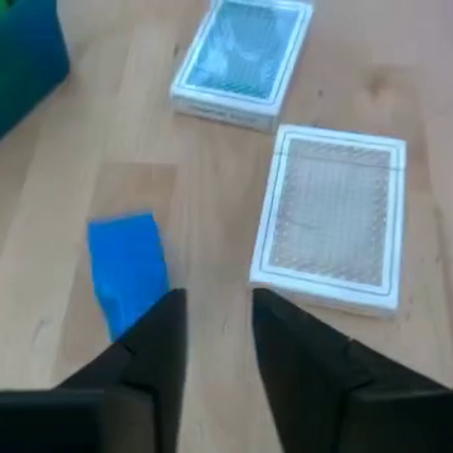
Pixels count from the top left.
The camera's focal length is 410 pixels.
the small blue plastic brick near (127, 269) side relative to gripper (left/right): left
